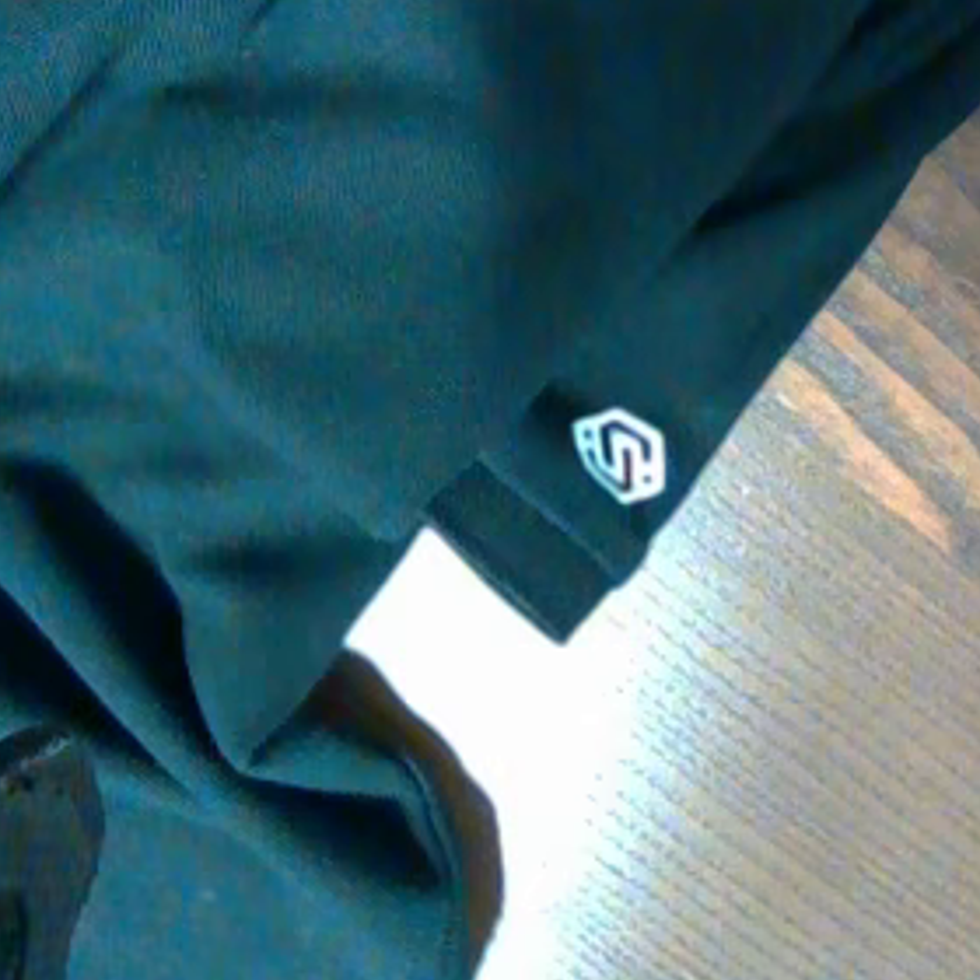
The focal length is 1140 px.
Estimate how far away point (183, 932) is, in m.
0.22
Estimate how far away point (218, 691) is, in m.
0.20
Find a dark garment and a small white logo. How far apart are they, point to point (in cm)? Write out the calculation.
Dark garment: pixel (183, 134), depth ≈ 18.0 cm
Small white logo: pixel (617, 446), depth ≈ 20.5 cm
Difference in the image plane ≈ 8.5 cm
Depth difference = 20.5 − 18.0 = 2.5 cm
Total distance = √(difference in the image plane² + depth difference²) = √(8.5² + 2.5²) = 8.9 cm
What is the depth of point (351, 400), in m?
0.18
